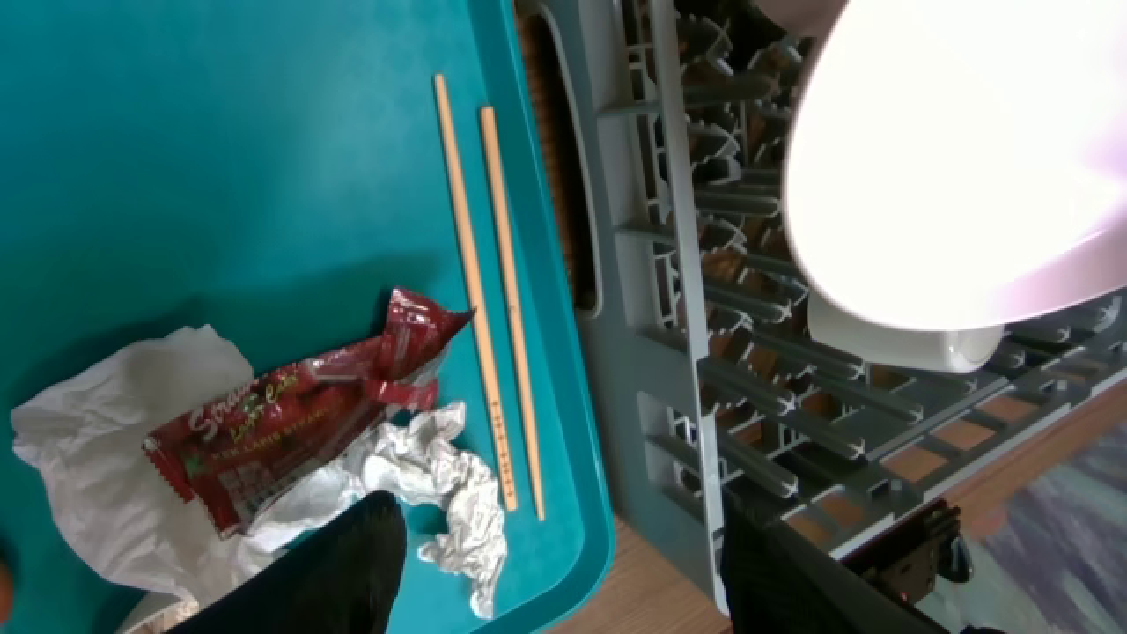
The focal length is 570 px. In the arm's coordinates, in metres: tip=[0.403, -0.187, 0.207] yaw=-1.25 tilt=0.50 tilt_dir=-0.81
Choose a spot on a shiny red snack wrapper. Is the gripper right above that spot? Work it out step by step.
Shiny red snack wrapper: pixel (233, 451)
Where the gripper would land: (374, 290)
Gap right in the picture ≈ -0.064 m
Gap up in the picture ≈ -0.054 m
Picture right, in the arm's axes = (cos(yaw), sin(yaw)) = (cos(-1.25), sin(-1.25)) = (0.315, -0.949)
Picture up, in the arm's axes = (-sin(yaw), cos(yaw)) = (0.949, 0.315)
Move = gap right * picture right + gap up * picture up = -0.064 * (0.315, -0.949) + (-0.054) * (0.949, 0.315) = (-0.071, 0.044) m
New position = tip + move = (0.403, -0.187) + (-0.071, 0.044) = (0.332, -0.143) m
Distance to move = sqrt((-0.071)^2 + 0.044^2) = 0.084 m
Lined up (within 0.02 m)? 0.084 >= 0.02, so no
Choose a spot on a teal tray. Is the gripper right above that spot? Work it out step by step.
Teal tray: pixel (224, 194)
Where the gripper would land: (374, 290)
Gap right in the picture ≈ -0.058 m
Gap up in the picture ≈ 0.045 m
Picture right, in the arm's axes = (cos(yaw), sin(yaw)) = (cos(-1.25), sin(-1.25)) = (0.315, -0.949)
Picture up, in the arm's axes = (-sin(yaw), cos(yaw)) = (0.949, 0.315)
Move = gap right * picture right + gap up * picture up = -0.058 * (0.315, -0.949) + 0.045 * (0.949, 0.315) = (0.024, 0.069) m
New position = tip + move = (0.403, -0.187) + (0.024, 0.069) = (0.427, -0.118) m
Distance to move = sqrt(0.024^2 + 0.069^2) = 0.073 m
Lined up (within 0.02 m)? 0.073 >= 0.02, so no
